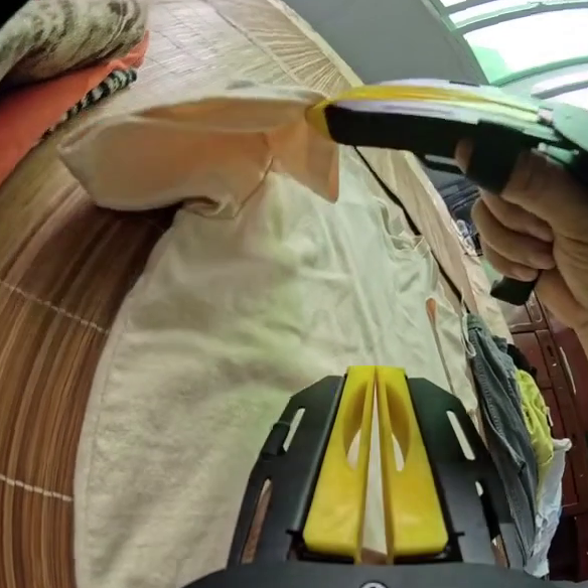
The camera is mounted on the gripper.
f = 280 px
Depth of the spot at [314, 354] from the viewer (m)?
Approximately 0.225 m.
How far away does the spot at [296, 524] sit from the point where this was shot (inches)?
Approximately 2.1 in.
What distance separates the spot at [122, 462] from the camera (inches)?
Approximately 4.1 in.
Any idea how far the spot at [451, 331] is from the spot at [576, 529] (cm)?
Approximately 122.2 cm.
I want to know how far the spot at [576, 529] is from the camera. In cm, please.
Approximately 49.7 cm.
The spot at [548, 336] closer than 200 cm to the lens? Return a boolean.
True
